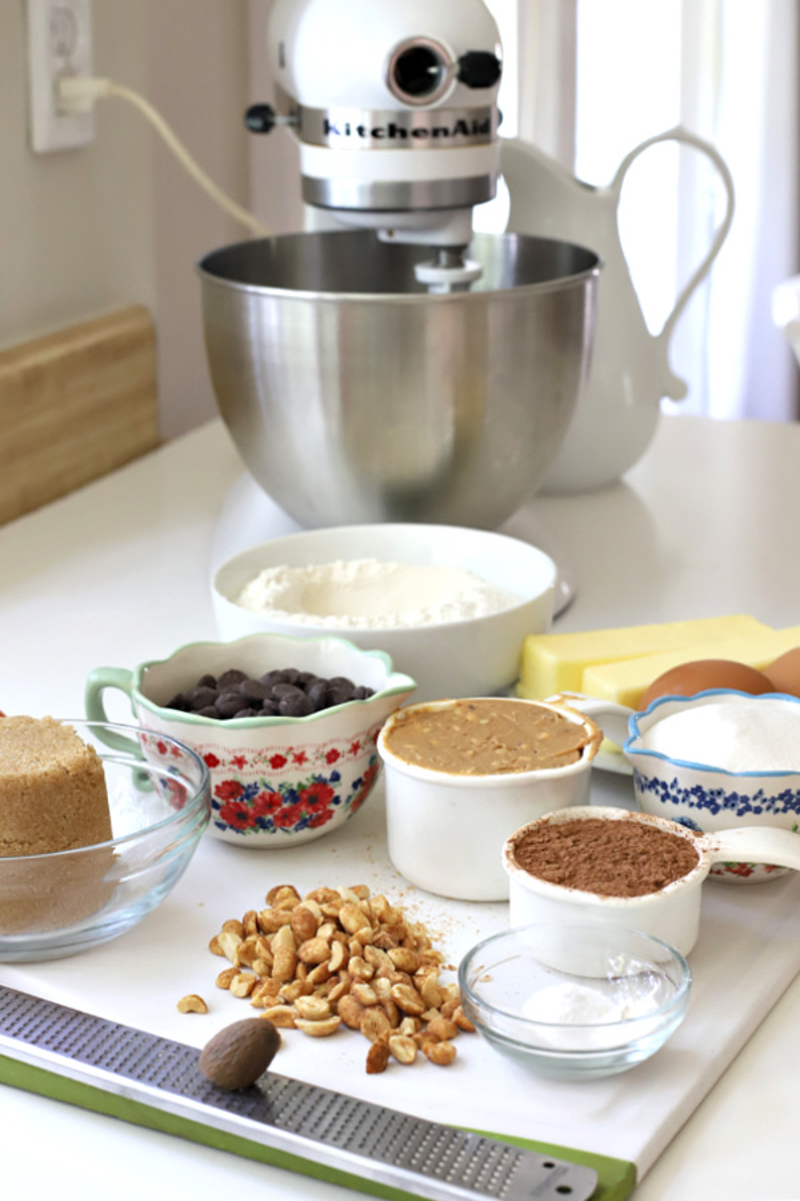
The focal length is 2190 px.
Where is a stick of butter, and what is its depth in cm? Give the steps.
Location: (614, 646)
Opposite edges: (520, 670), (771, 627)
Apparent span = √((771 − 520)² + (670 − 627)²) = 255 px
True span ≈ 11.6 cm
Distance = focal length × true span / apparent span = 2190 × 11.6 / 255 = 99.6 cm
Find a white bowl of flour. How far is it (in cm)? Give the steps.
Location: (399, 597)
Opposite edges: (215, 578), (551, 615)
Apparent span = √((551 − 215)² + (615 − 578)²) = 338 px
True span ≈ 16.0 cm
Distance = focal length × true span / apparent span = 2190 × 16.0 / 338 = 103.7 cm
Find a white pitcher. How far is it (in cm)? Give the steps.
Location: (619, 310)
Opposite edges: (590, 184), (622, 473)
Apparent span = √((622 − 590)² + (473 − 184)²) = 291 px
True span ≈ 17.1 cm
Distance = focal length × true span / apparent span = 2190 × 17.1 / 291 = 128.7 cm
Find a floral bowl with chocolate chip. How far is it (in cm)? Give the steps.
Location: (270, 727)
Opposite edges: (88, 685), (376, 751)
Apparent span = √((376 − 88)² + (751 − 685)²) = 295 px
True span ≈ 12.0 cm
Distance = focal length × true span / apparent span = 2190 × 12.0 / 295 = 89.1 cm
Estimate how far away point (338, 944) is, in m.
0.817
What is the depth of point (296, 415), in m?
1.115
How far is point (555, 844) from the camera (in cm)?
82.9
